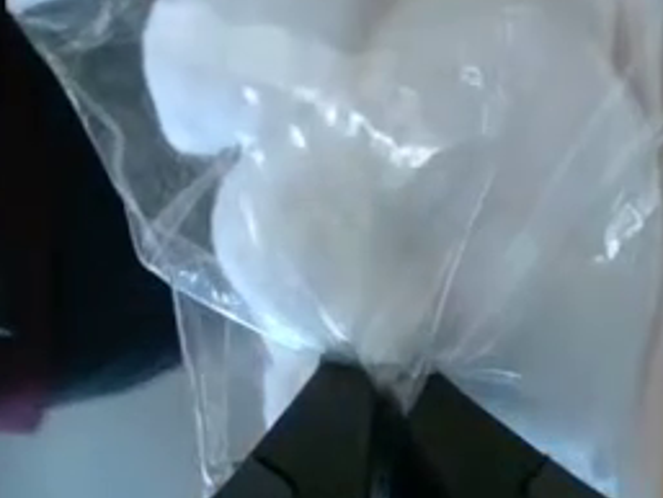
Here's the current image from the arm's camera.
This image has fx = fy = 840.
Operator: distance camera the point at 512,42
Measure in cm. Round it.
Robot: Its depth is about 10 centimeters.
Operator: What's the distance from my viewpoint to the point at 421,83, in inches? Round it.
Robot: About 4 inches.
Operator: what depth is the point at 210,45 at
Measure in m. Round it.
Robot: I'd say 0.11 meters.
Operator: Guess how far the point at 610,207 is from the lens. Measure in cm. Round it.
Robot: Roughly 11 centimeters from the viewpoint.
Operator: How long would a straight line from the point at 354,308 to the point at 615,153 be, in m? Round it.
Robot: Straight line: 0.04 meters.
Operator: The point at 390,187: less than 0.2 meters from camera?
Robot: yes
